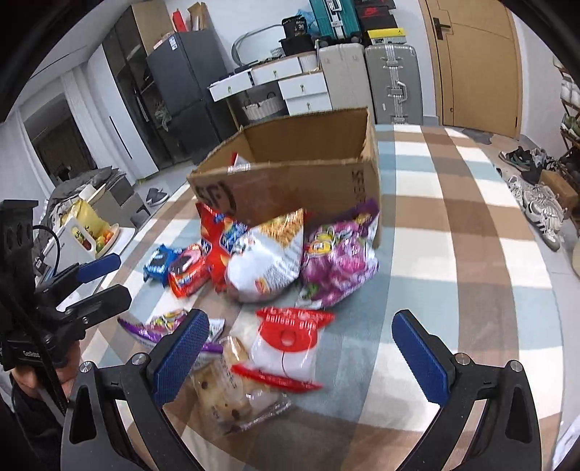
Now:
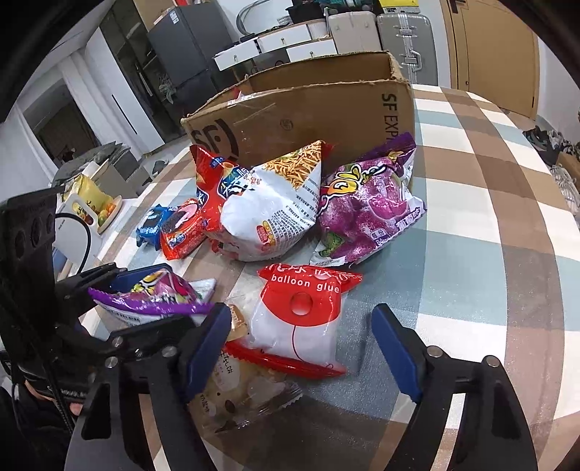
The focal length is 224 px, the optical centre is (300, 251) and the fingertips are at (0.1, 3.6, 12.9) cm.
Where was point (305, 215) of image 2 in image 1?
[290, 269]
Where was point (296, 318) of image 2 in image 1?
[285, 347]
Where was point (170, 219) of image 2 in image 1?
[176, 261]
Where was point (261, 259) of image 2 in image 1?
[256, 301]
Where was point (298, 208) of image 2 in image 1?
[286, 264]
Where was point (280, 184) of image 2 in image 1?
[271, 245]
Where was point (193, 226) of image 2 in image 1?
[198, 270]
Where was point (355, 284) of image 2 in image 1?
[329, 321]
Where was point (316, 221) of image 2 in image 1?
[299, 273]
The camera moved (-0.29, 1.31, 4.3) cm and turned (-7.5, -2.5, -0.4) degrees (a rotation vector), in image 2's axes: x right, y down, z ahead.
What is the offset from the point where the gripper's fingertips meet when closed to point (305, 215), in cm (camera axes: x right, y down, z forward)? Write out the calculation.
Same point in image 1: (290, 269)
Lens distortion: small
With the camera's turn undone = (290, 269) rotated by (7.5, 2.5, 0.4) degrees = (300, 240)
Parallax in y = 240 - 215 = 25 px
Pixels from centre = 240 - 251 = -11 px
Depth = (focal length × move down - pixels from centre × move ahead) / parallax = (224 × 1.31 - (-11) × 4.3) / 25 = (293.44 - (-47.3)) / 25 = 340.74 / 25 = 13.6 cm
Right of the camera = (x - centre x) × depth / focal length = (305 - 300) × 13.6 / 224 = 0.3 cm
Down from the camera = (y - centre y) × depth / focal length = (215 - 251) × 13.6 / 224 = -2.2 cm
From the fingertips = (right, down, depth) - fingertips = (0.3, -2.2, 13.6) - (0.1, 3.6, 12.9) = (0.2, -5.8, 0.7) cm
Is that point where the fingertips would close? no
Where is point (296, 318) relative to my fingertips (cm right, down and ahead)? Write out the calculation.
Same point in image 1: (285, 347)
Lens distortion: small
With the camera's turn undone = (285, 347) rotated by (7.5, 2.5, 0.4) degrees = (295, 314)
Parallax in y = 314 - 318 = -4 px, too small to triangulate
Depth ≈ 10.8 cm
Right of the camera ≈ -0.2 cm
Down from the camera ≈ 3.4 cm
From the fingertips = (right, down, depth) - fingertips = (-0.2, 3.4, 10.8) - (0.1, 3.6, 12.9) = (-0.3, -0.2, -2.1) cm
Is that point where the fingertips would close? yes
